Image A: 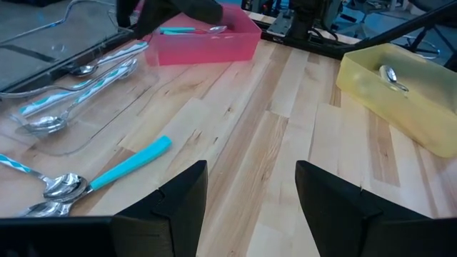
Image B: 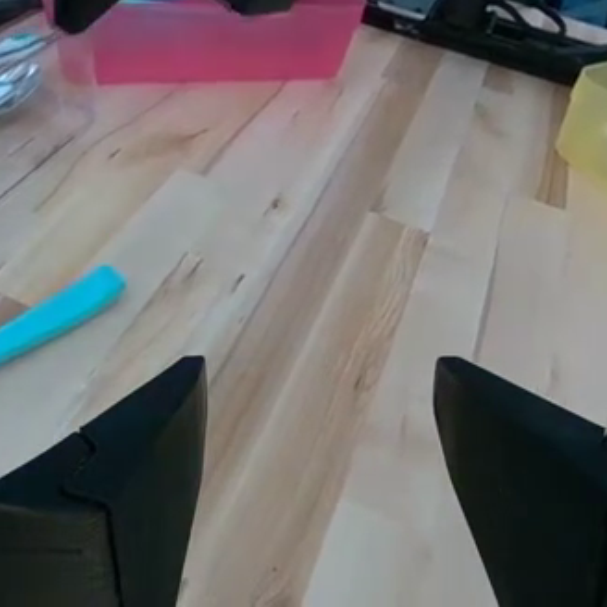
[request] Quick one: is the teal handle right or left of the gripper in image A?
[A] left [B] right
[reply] [A] left
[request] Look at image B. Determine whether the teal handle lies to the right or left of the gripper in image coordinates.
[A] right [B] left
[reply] [B] left
